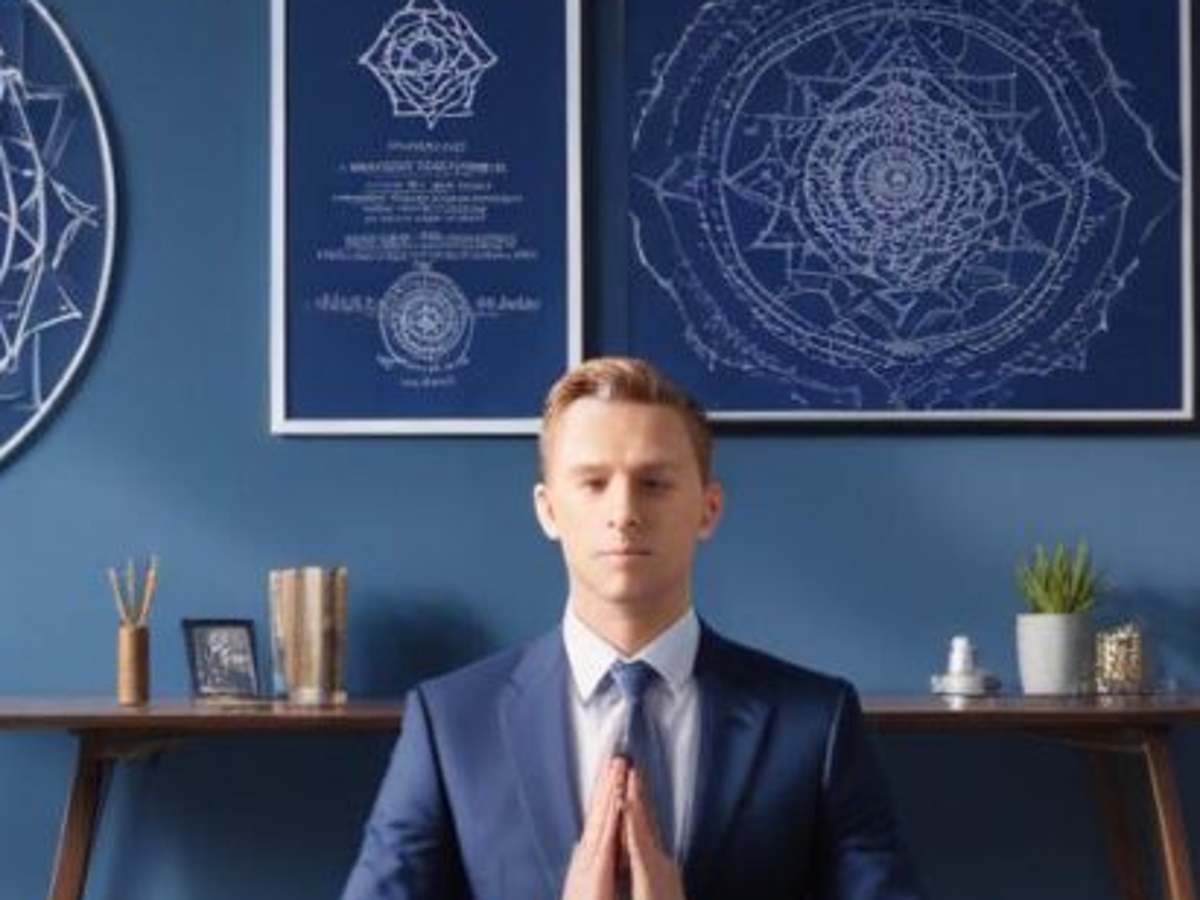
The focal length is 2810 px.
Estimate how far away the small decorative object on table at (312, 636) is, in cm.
432.8
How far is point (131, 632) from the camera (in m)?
4.395
